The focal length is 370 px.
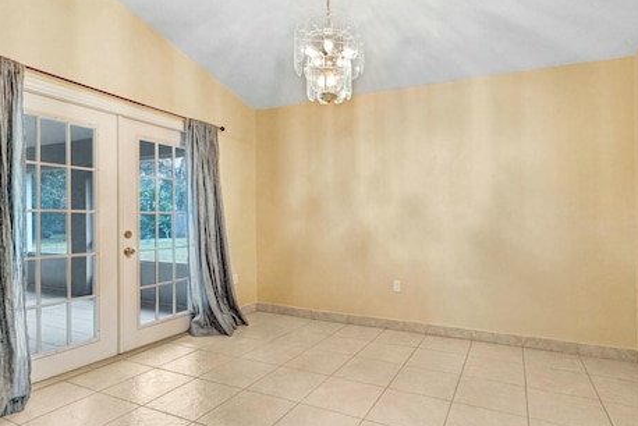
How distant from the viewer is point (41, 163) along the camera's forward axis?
2719mm

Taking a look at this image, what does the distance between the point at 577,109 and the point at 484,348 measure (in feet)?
7.38

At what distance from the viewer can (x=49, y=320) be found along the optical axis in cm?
281

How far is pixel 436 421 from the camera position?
2097 mm

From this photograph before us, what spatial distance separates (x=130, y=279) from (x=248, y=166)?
194cm

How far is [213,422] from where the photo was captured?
214cm

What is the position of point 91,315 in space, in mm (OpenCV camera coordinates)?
(-1824, 831, 3003)

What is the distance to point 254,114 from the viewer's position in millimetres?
4738

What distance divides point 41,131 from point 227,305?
2247 mm

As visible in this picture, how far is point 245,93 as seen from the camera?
4397 millimetres

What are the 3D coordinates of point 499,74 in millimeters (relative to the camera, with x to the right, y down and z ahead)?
(1674, -1272, 3381)

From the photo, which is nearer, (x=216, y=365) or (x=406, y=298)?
(x=216, y=365)

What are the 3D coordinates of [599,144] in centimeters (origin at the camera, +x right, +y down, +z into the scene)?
(237, -57, 303)

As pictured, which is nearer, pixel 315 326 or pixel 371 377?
pixel 371 377

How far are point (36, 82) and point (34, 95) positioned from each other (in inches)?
3.6

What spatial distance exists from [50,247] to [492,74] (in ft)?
13.0

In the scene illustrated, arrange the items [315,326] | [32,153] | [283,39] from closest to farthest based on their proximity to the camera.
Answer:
[32,153] → [283,39] → [315,326]

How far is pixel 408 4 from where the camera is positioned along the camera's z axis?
2.80 meters

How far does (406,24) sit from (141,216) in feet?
9.31

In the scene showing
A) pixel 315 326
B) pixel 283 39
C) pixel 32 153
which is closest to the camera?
pixel 32 153

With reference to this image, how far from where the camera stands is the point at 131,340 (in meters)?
3.27

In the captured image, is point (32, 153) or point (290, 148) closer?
point (32, 153)

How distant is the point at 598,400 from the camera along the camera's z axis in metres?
2.29
